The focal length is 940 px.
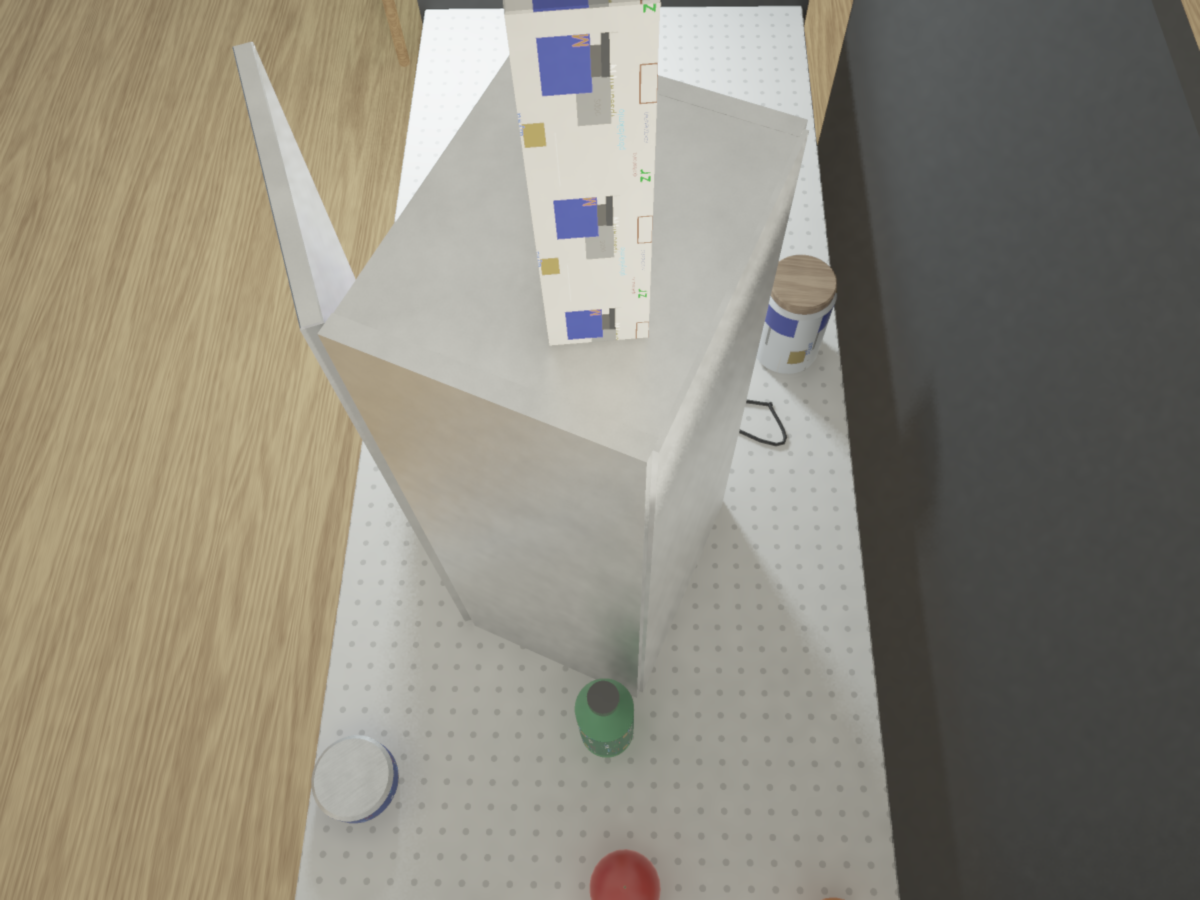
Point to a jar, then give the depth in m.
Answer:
(797, 313), 1.083 m

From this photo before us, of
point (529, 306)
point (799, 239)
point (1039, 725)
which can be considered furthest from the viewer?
point (799, 239)

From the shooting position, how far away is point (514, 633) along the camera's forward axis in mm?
1011

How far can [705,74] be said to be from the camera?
4.731ft

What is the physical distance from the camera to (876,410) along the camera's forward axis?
1.356 m

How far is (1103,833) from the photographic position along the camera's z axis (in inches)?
27.60

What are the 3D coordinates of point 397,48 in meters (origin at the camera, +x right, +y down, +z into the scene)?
(-0.507, -1.004, 2.339)

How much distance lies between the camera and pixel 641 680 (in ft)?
3.212

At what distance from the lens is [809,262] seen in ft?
3.611

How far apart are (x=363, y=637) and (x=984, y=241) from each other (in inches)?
31.18

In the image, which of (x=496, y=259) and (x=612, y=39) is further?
(x=496, y=259)

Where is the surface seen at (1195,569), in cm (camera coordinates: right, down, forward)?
(37.5, 7.5, 58.9)

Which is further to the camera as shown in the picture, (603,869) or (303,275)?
(603,869)

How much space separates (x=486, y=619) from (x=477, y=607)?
39mm

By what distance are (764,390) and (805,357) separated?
0.218 feet

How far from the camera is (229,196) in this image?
221.4 centimetres

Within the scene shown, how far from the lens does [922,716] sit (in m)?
1.135

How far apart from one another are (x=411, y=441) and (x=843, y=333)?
1.109m

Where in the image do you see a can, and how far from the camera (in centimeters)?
[355, 779], 96.4 centimeters
